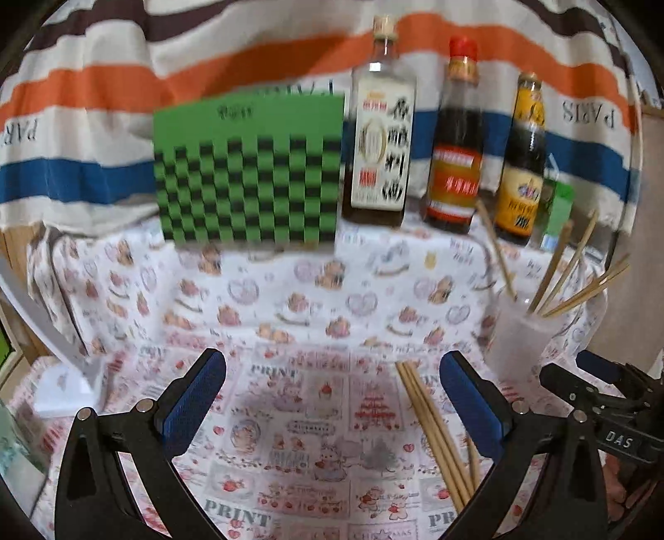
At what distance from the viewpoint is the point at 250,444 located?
7.19 inches

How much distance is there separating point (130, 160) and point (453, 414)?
0.473m

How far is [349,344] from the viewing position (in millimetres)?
314

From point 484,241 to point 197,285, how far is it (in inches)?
13.52

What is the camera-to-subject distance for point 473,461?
0.536 ft

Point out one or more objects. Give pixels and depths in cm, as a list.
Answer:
- pink printed cloth (290, 415): 21.7 cm

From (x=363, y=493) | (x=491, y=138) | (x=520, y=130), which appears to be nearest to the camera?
(x=363, y=493)

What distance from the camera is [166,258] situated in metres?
0.245

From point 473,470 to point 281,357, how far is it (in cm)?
24.5

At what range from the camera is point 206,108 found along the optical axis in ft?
0.520

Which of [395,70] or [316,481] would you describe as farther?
[395,70]

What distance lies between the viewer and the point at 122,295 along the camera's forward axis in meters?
0.272

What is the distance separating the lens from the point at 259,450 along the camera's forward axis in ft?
0.585

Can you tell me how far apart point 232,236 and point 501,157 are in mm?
339

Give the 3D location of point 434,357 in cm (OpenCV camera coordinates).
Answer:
(13.3, 10.3, 29.8)

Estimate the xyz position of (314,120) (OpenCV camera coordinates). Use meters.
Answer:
(-0.012, -0.122, 0.172)

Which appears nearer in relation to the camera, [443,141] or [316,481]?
[316,481]

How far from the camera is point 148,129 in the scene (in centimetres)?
21.2
